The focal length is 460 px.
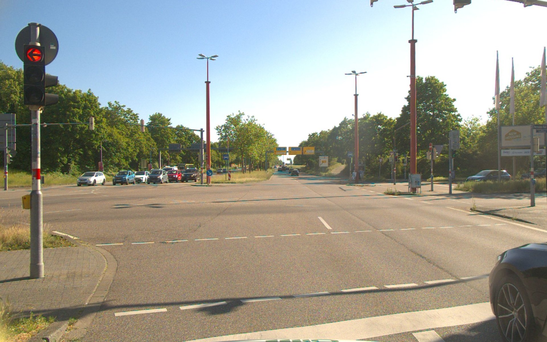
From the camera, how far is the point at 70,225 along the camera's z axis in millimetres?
12772

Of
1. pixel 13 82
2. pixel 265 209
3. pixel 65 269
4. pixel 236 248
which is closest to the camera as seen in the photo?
pixel 65 269

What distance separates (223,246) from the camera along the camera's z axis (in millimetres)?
9523

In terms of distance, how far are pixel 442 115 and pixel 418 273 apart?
61.1 meters

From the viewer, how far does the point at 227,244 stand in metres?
9.68

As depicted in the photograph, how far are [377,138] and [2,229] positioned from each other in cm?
6882

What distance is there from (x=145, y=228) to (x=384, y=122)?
64286 millimetres

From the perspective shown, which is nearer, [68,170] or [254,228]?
[254,228]

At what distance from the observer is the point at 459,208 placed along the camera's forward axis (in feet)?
61.8

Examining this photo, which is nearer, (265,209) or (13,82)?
(265,209)

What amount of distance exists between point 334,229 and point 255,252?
13.1 ft

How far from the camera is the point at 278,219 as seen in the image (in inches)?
565

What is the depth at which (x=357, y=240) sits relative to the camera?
1044 cm

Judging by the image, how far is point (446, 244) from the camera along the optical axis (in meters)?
9.98

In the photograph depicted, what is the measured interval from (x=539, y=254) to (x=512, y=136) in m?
34.7

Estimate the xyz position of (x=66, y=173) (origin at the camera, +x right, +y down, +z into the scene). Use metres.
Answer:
(-30.67, 0.76, 66.84)

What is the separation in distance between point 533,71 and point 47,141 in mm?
57280

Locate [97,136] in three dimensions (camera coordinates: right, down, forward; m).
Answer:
(-26.38, -4.42, 67.16)

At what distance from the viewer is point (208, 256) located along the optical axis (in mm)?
8398

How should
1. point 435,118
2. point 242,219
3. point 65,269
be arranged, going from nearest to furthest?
point 65,269 → point 242,219 → point 435,118

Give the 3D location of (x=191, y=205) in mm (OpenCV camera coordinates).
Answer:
(-3675, 1520, 19520)

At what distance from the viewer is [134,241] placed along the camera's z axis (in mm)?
10228
